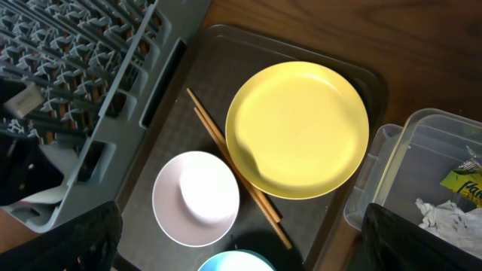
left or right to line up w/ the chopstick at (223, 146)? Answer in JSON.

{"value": "left"}

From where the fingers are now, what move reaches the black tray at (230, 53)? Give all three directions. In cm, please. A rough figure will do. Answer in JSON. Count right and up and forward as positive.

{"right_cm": -2, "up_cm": 3, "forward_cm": 33}

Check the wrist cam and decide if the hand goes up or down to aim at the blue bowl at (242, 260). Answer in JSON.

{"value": "down"}

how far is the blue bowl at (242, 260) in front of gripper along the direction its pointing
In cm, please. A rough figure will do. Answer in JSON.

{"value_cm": 15}

